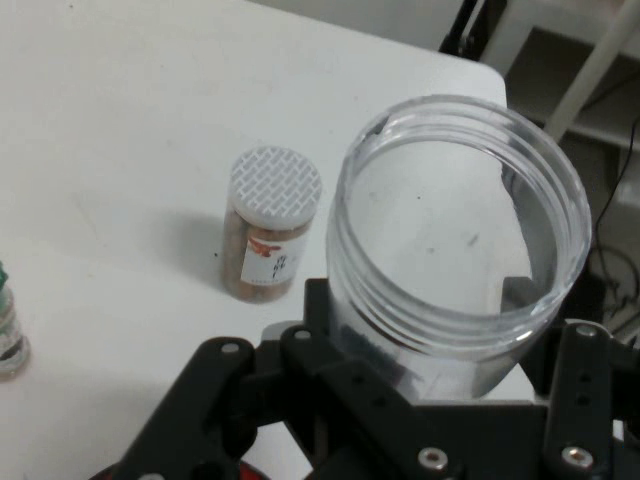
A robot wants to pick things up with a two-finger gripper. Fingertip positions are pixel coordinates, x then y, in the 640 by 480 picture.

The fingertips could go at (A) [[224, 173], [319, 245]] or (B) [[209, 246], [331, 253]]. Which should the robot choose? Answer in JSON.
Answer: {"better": "A", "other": "slips"}

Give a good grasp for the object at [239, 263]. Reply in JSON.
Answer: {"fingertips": [[212, 195], [328, 221]]}

